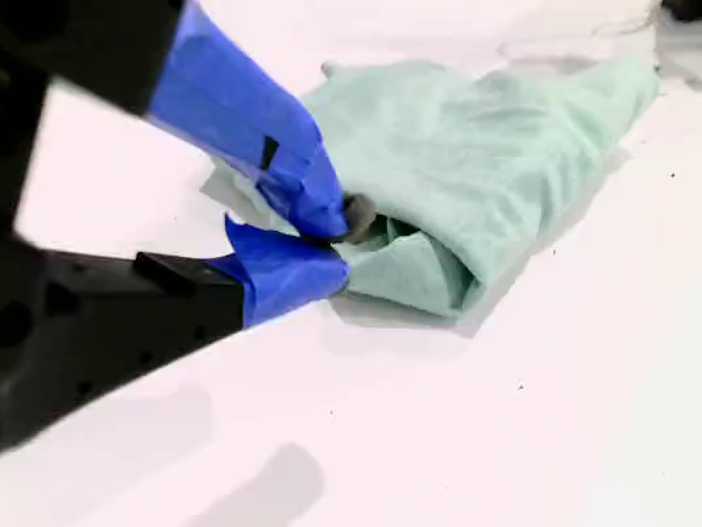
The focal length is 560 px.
closer to camera (the spot at <13, 499> vs the spot at <412, 348>):
The spot at <13, 499>
the spot at <416, 488> distance from lens:
14.7 centimetres
depth of the spot at <347, 471>:
15.3 centimetres
the spot at <441, 434> depth estimate:
16.1 centimetres
the spot at <595, 440> depth (from camera):
15.5 centimetres
the spot at <304, 502> depth (from camera):
14.6 centimetres
